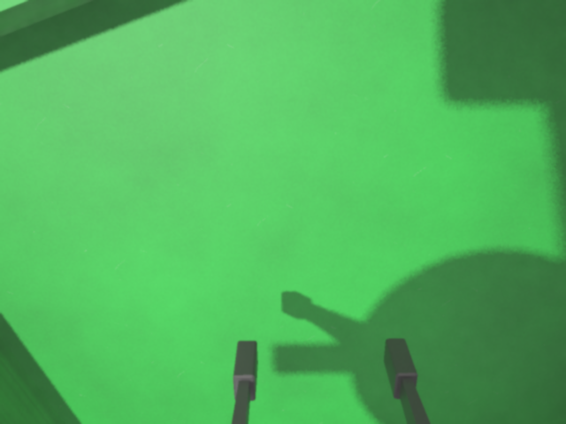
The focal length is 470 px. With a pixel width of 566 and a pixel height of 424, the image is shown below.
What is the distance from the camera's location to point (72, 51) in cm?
13.8

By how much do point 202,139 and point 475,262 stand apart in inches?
4.10

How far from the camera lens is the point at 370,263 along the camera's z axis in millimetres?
169

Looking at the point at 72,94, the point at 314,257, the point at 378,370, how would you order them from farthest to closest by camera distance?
1. the point at 378,370
2. the point at 314,257
3. the point at 72,94

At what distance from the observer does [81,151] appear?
150 millimetres

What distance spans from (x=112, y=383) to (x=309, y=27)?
15.5 centimetres

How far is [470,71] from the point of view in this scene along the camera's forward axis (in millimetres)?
141

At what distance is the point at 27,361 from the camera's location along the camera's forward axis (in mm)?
187

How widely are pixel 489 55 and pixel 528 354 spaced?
119mm

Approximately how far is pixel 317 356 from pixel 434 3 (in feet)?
0.429

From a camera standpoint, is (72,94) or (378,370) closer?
(72,94)

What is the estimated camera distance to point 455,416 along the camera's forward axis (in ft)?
0.659

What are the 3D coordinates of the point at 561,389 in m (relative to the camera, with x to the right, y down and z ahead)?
(0.114, 0.073, 0.194)

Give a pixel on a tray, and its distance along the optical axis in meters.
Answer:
(282, 208), 0.159 meters

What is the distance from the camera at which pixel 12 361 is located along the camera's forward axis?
0.184 m

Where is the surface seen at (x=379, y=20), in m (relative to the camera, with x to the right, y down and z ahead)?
(0.027, -0.054, 0.134)

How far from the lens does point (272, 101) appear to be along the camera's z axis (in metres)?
0.144

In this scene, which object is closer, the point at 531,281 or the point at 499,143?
the point at 499,143
